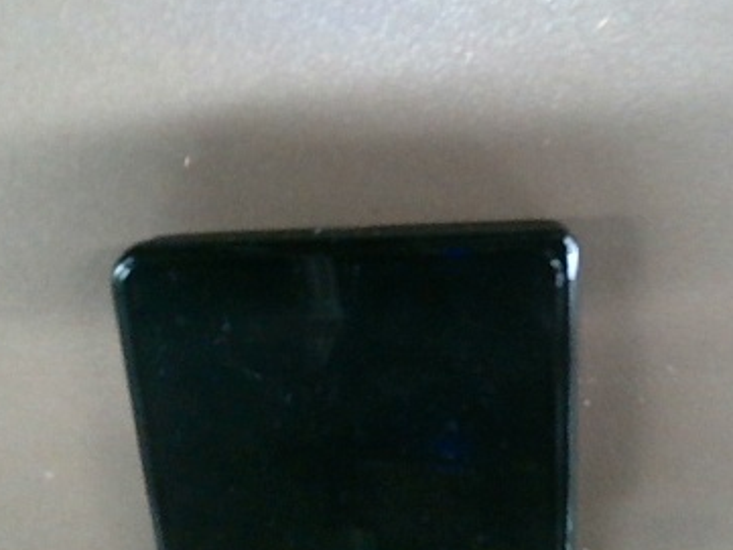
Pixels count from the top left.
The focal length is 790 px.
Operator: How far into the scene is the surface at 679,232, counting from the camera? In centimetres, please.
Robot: Around 12.1 centimetres.
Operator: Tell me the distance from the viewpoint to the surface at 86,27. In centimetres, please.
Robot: Around 12.6 centimetres.
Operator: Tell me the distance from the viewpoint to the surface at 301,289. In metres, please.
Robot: Around 0.115 metres.
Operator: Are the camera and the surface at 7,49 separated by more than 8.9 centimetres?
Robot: Yes.
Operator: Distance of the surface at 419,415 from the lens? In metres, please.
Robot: Around 0.117 metres.
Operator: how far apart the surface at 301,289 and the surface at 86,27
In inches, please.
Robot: Around 2.1 inches.
